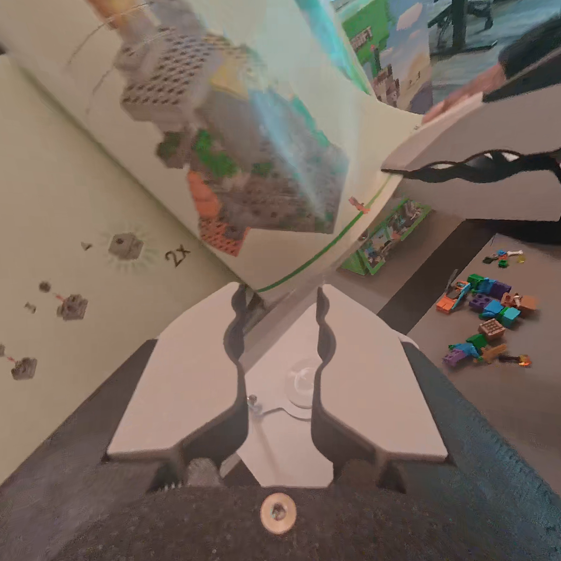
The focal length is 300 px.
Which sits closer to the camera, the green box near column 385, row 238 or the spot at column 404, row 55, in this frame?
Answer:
spot at column 404, row 55
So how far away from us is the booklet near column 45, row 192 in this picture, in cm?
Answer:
16.0
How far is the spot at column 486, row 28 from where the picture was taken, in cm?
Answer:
271.3
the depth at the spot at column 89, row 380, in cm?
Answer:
16.8
